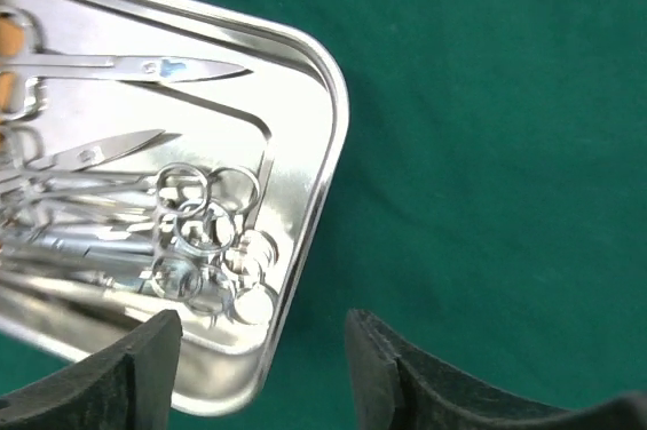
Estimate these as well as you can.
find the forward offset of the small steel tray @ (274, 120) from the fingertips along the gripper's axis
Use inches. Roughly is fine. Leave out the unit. 4
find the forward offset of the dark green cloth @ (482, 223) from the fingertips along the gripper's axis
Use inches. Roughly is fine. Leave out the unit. 2
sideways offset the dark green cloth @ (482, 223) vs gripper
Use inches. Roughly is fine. right by 4
